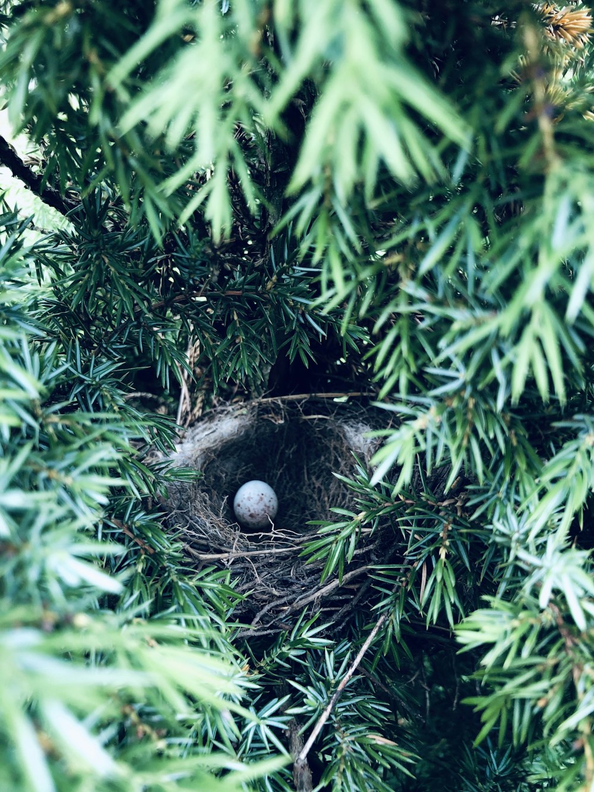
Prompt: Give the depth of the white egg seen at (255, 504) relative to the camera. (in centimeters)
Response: The depth is 22.7cm.

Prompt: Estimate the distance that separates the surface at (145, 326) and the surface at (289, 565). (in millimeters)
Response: Roughly 82mm in a straight line.

